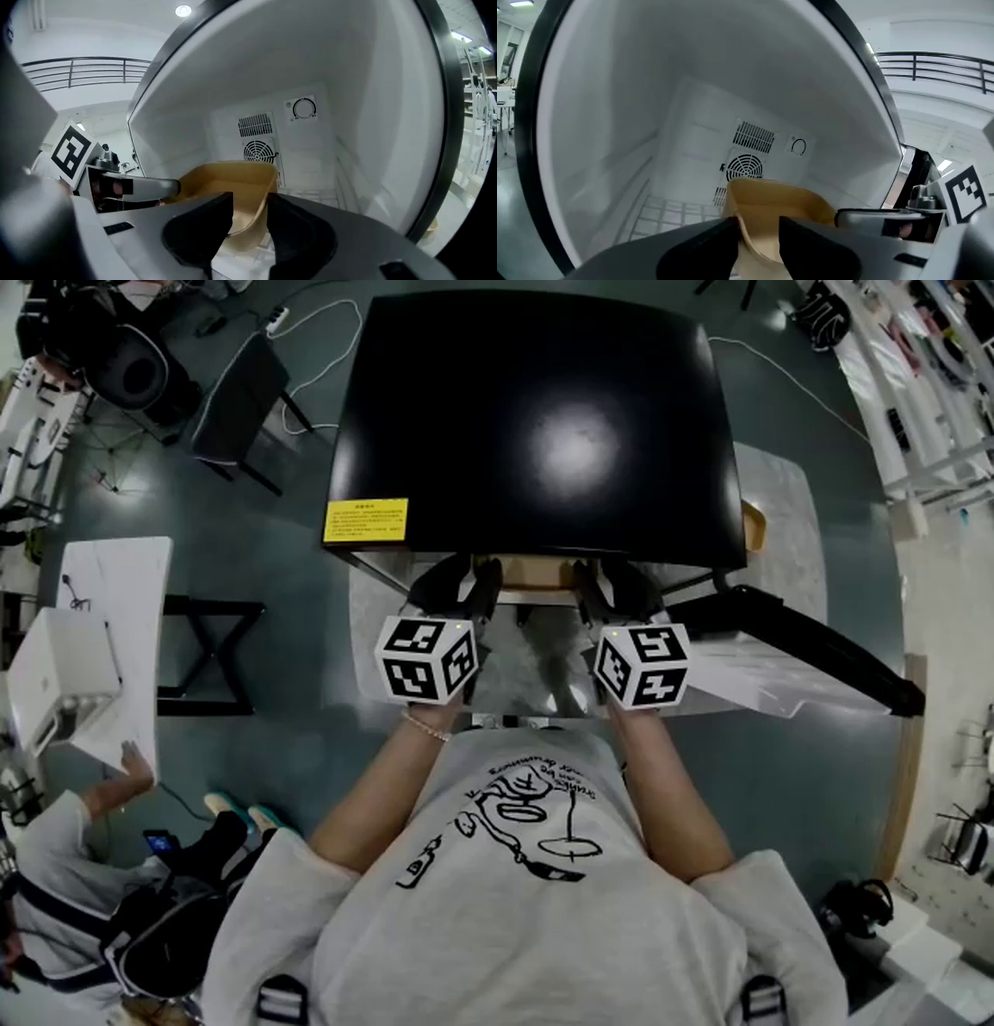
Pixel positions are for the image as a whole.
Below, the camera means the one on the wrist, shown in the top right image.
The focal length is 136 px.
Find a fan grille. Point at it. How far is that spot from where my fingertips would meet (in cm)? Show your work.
Where the fingertips would meet: at (766, 212), depth ≈ 11.0 cm
Fan grille: at (743, 169), depth ≈ 27.4 cm
Forward = object depth − fingertip depth = 27.4 − 11.0 = 16.4 cm
Right of the fingertips ≈ -3.5 cm
Down from the fingertips ≈ -1.4 cm
Straight-line distance = √(forward² + right² + down²) = √(16.4² + (-3.5)² + (-1.4)²) = 16.8 cm
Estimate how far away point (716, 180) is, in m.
0.271
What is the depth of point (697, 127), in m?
0.228
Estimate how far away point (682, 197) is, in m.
0.247
